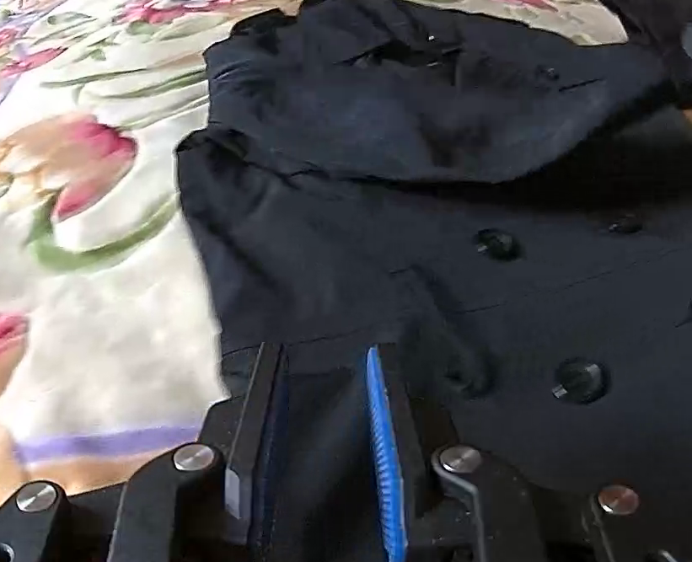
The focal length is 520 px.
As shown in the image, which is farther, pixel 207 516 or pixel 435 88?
pixel 435 88

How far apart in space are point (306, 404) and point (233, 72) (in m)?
0.30

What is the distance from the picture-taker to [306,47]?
462mm

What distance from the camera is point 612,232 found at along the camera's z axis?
0.938 feet

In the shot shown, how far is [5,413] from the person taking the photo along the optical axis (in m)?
0.20

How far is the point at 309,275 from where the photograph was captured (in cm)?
26.7

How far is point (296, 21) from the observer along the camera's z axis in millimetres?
500

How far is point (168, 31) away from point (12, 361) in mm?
466

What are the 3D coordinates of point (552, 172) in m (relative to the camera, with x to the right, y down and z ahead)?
(0.142, -0.072, 0.329)

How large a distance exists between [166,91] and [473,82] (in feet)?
0.93

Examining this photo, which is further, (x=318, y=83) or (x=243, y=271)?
(x=318, y=83)

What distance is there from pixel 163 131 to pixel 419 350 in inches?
10.97

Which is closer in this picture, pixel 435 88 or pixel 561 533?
pixel 561 533

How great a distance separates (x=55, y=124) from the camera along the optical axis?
15.42 inches

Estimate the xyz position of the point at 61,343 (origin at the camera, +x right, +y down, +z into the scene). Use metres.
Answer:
(-0.147, 0.035, 0.239)

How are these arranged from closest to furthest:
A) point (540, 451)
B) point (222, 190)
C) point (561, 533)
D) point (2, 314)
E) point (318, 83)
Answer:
point (561, 533)
point (540, 451)
point (2, 314)
point (222, 190)
point (318, 83)

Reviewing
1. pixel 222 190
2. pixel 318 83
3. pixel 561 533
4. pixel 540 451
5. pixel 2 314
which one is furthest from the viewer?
pixel 318 83

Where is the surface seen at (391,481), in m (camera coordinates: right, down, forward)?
(0.007, 0.030, 0.074)

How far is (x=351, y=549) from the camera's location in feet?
0.49

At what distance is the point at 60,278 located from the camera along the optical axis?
0.27 metres

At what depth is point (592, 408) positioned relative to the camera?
20.8 centimetres

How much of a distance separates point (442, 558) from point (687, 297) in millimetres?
250

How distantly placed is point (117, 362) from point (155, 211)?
11.8 cm
